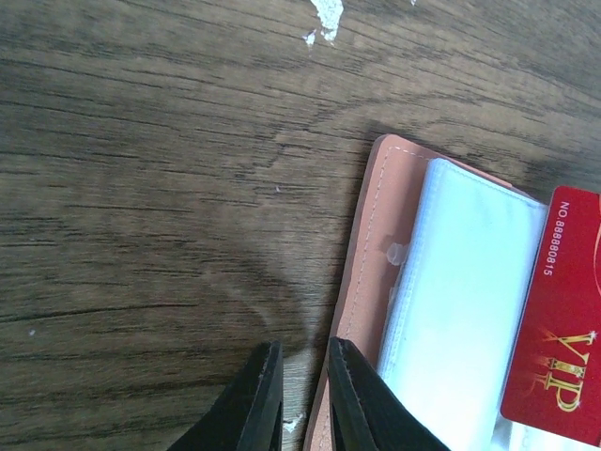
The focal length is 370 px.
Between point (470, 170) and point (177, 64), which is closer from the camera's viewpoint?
point (177, 64)

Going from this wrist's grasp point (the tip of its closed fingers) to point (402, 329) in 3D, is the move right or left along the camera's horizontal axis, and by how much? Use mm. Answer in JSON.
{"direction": "right", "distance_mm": 28}

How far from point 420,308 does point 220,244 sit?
0.062 metres

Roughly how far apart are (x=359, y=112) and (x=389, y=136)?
0.037 ft

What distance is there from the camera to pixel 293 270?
9.9 cm

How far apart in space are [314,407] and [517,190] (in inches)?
4.10

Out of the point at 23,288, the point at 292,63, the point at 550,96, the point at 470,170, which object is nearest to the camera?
the point at 23,288

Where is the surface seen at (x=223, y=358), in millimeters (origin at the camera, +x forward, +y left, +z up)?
(92, 20, -32)

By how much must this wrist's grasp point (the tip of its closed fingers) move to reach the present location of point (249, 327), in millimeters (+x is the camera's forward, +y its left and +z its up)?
(-1, 15, 9)

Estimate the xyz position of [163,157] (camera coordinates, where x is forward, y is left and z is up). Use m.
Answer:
(0.082, 0.031, 0.016)

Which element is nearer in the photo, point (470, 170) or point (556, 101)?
point (470, 170)

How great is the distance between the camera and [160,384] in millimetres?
85

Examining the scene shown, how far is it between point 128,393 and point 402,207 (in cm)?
8.7

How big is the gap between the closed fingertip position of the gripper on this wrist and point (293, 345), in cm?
0.7

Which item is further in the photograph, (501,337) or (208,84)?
(501,337)

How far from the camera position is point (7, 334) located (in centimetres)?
7.1

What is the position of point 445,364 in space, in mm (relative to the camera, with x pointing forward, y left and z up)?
(117, -45, -43)

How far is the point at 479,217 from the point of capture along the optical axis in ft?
0.386

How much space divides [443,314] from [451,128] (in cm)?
6.1

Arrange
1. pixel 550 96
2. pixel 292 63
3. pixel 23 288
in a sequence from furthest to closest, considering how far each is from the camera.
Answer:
1. pixel 550 96
2. pixel 292 63
3. pixel 23 288

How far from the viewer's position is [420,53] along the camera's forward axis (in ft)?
0.374

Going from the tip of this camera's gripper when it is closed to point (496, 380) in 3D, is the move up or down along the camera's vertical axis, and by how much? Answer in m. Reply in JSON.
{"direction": "down", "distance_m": 0.020}

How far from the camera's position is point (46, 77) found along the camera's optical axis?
0.071 m

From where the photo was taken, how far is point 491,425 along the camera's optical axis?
13.3cm

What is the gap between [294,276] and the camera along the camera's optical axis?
9.9cm

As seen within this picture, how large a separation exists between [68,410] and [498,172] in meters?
0.147

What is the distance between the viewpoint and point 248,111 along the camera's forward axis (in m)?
0.090
